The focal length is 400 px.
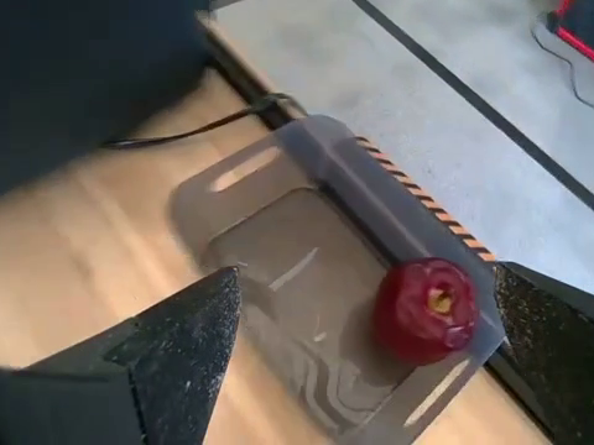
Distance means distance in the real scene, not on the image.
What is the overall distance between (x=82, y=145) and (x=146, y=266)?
107 mm

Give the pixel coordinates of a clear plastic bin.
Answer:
(301, 297)

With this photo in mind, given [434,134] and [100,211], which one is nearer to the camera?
[100,211]

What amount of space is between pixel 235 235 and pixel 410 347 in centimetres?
16.0

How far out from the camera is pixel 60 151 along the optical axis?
0.310 metres

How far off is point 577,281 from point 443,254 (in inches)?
53.11

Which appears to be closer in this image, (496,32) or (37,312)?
(37,312)

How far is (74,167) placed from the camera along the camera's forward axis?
0.341 meters

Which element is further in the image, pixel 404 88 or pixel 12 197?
pixel 404 88

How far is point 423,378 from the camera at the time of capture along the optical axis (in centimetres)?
24.9

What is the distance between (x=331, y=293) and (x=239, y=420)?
0.109 m

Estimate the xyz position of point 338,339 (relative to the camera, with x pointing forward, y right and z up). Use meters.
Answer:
(0.297, 0.031, -0.087)

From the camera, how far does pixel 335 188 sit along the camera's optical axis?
33.8cm

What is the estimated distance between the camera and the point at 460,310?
233mm

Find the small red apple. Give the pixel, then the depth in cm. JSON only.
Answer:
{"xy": [428, 308], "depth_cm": 23.1}

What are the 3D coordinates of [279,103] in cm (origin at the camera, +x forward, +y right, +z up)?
(38.5, -1.6, 11.4)

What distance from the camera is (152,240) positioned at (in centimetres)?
32.0

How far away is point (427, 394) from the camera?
22.5 cm

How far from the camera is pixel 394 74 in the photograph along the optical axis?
5.313 feet
